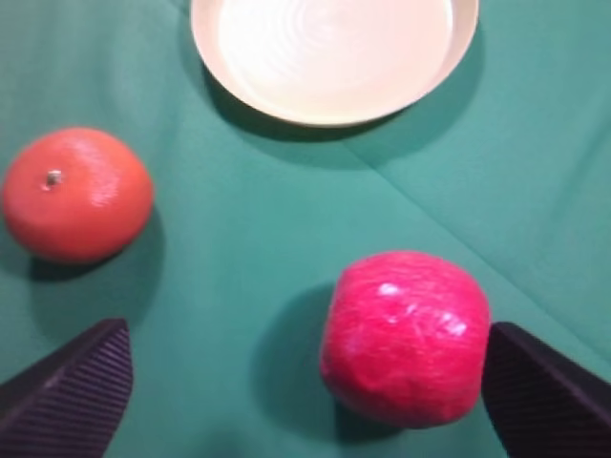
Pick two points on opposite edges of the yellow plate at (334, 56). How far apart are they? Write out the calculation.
Actual span: about 15.5 cm
Edges: (204, 63), (457, 63)
Span in the image = 457 - 204 = 253 px
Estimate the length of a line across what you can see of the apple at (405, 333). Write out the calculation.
Actual span: about 7.3 cm
Edges: (392, 423), (418, 252)
Span in the image = sqrt((418 - 392)^2 + (423 - 252)^2) = 173 px
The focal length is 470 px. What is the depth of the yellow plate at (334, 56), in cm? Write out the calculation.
Distance = focal length * actual span / span in the image = 470 * 15.5 / 253 = 28.8 cm
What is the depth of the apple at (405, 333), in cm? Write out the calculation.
Distance = focal length * actual span / span in the image = 470 * 7.3 / 173 = 19.8 cm
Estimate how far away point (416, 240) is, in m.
0.28
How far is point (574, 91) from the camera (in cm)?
30.0
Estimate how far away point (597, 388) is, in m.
0.09
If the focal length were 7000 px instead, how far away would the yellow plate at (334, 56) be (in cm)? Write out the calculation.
Distance = focal length * actual span / span in the image = 7000 * 15.5 / 253 = 428.9 cm
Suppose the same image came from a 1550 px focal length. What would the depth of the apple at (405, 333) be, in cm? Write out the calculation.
Distance = focal length * actual span / span in the image = 1550 * 7.3 / 173 = 65.4 cm
